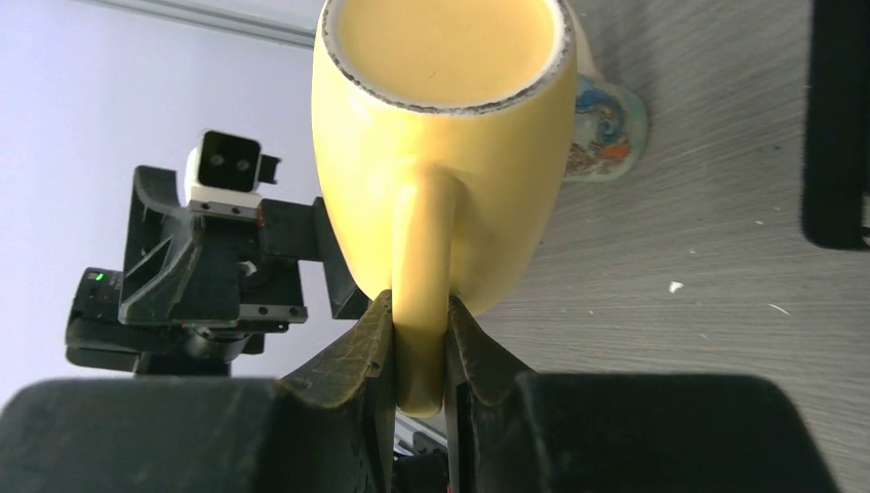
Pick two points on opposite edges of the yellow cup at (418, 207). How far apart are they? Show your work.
True span ≈ 5.9 cm
Edges: (326, 207), (552, 207)
Span in the image = 552 - 326 = 226 px
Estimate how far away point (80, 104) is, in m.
0.729
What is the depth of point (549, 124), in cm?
9.5
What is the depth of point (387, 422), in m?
0.105
